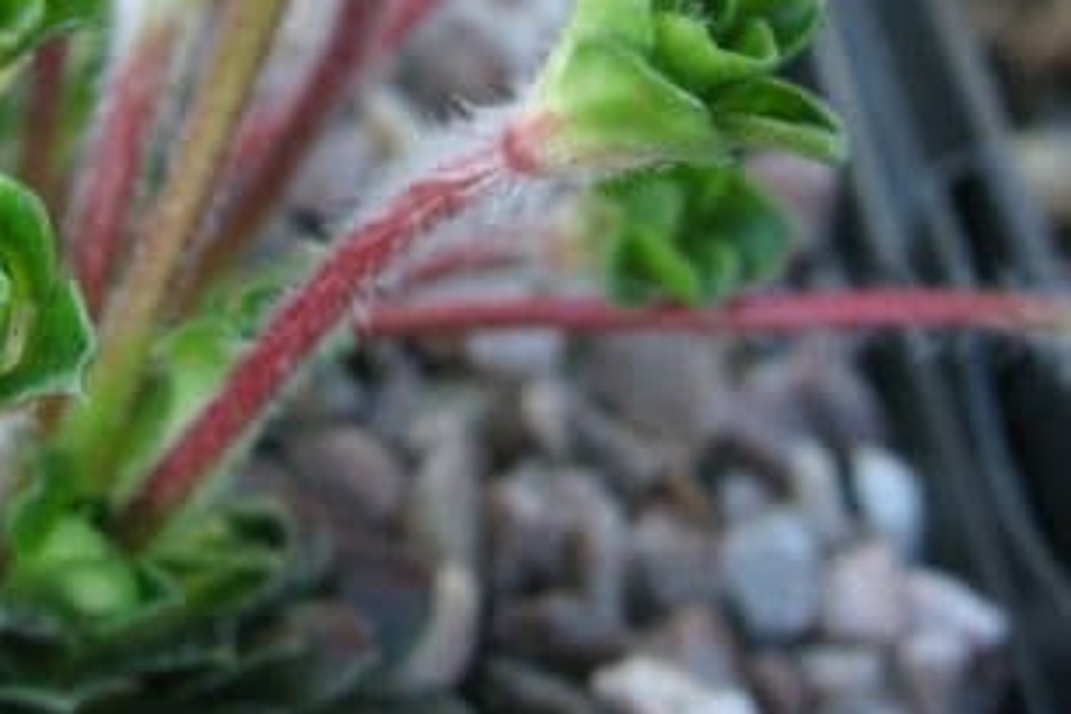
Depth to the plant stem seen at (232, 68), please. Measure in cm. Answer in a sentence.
Measured from the camera, the plant stem seen at (232, 68) is 14.5 centimeters away.

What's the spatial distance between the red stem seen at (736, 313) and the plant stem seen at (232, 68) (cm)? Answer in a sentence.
As the crow flies, the red stem seen at (736, 313) to the plant stem seen at (232, 68) is 2.6 centimeters.

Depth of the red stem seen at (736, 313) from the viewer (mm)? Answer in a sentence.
The distance between the lens and the red stem seen at (736, 313) is 160 millimeters.

